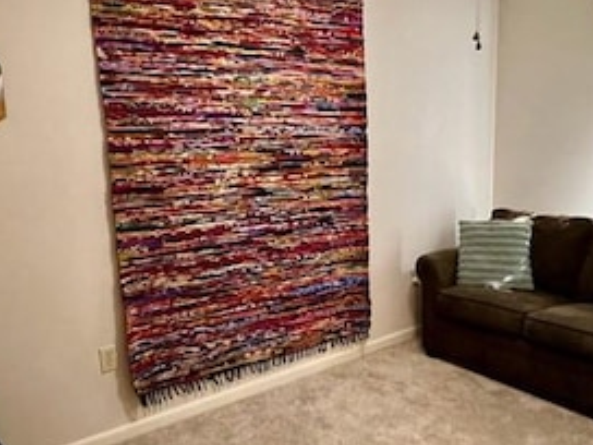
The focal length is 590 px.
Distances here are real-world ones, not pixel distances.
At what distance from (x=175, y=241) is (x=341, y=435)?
3.98 ft

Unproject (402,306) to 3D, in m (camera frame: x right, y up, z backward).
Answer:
(0.72, -0.57, -3.87)

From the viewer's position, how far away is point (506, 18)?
4076mm

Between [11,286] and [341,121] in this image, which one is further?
[341,121]

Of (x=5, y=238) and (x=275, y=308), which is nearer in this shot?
(x=5, y=238)

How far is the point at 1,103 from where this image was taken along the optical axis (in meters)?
2.36

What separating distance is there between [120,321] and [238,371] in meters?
0.71

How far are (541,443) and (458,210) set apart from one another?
6.20 ft

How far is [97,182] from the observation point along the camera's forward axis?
105 inches

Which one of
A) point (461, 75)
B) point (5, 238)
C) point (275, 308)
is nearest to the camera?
point (5, 238)

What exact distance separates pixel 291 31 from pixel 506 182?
2.01 m

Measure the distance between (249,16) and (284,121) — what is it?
54 cm

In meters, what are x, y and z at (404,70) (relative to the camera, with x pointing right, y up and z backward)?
(0.69, 0.94, -3.68)

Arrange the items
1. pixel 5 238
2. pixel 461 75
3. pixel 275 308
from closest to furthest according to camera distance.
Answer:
pixel 5 238 → pixel 275 308 → pixel 461 75

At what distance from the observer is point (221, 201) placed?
296 centimetres

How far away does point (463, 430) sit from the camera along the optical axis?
271 centimetres

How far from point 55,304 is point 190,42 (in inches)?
52.5

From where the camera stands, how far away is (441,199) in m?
3.99

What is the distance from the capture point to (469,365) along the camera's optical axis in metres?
3.36

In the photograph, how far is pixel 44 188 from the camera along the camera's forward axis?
256cm

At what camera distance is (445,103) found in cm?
392

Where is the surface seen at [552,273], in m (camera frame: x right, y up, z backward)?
(1.52, -0.31, -3.39)

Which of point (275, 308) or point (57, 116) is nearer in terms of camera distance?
point (57, 116)
